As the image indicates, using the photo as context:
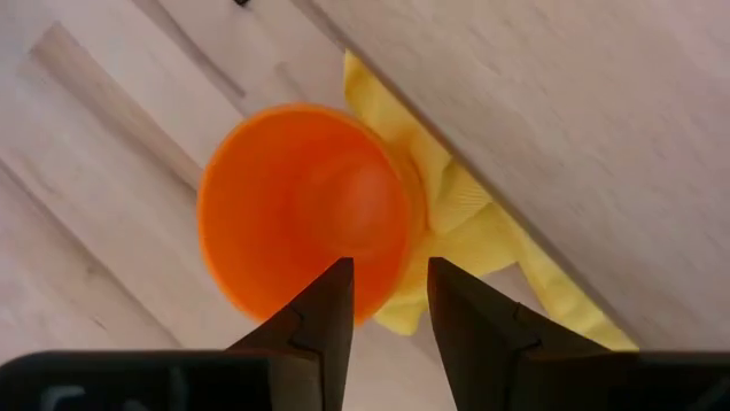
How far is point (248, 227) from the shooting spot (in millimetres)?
167

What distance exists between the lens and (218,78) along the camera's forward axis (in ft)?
0.768

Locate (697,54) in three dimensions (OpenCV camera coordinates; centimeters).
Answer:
(6.8, -3.1, 7.7)

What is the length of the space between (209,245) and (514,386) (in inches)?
4.79

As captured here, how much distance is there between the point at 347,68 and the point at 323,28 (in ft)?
0.113

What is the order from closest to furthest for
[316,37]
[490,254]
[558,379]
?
[558,379] → [490,254] → [316,37]

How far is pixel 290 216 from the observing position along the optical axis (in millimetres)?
191

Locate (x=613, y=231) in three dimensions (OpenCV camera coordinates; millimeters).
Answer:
(53, 6, 80)

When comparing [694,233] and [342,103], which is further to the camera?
[342,103]

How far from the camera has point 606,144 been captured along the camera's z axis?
0.079 m

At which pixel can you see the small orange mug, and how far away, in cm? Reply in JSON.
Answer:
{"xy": [288, 206], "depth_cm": 19.0}

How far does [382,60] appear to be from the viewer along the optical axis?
8.3 cm

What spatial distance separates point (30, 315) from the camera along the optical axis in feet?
0.816

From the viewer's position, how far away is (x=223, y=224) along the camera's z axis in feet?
0.508

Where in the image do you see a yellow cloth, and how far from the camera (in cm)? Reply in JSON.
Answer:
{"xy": [479, 217], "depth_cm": 19.6}

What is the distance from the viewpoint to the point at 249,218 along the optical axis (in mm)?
168

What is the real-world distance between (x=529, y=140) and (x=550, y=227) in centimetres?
1.9

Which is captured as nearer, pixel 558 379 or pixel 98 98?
pixel 558 379

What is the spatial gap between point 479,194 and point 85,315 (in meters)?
0.261
